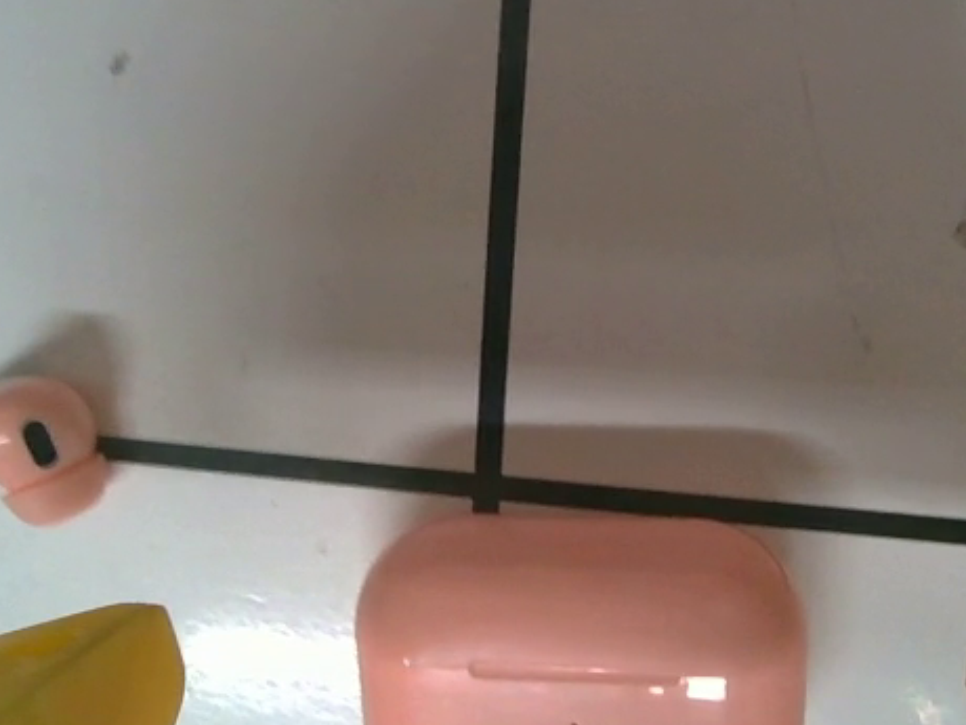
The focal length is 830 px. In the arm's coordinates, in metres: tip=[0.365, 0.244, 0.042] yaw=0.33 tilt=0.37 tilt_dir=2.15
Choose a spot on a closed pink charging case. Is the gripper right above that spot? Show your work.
Closed pink charging case: pixel (578, 665)
Spot straight below the gripper: (580, 597)
Error right in the picture ≈ -0.001 m
Error up in the picture ≈ -0.008 m
Picture right, in the arm's axes = (cos(yaw), sin(yaw)) = (cos(0.33), sin(0.33)) = (0.946, 0.324)
Picture up, in the arm's axes = (-sin(yaw), cos(yaw)) = (-0.324, 0.946)
Move = error right × picture right + error up × picture up = -0.001 × (0.946, 0.324) + (-0.008) × (-0.324, 0.946) = (0.002, -0.008) m
Target = tip + move = (0.365, 0.244) + (0.002, -0.008) = (0.367, 0.236) m
Distance to move = √(0.002² + (-0.008)²) = 0.008 m
Lined up (within 0.02 m)? 0.008 < 0.02, so yes
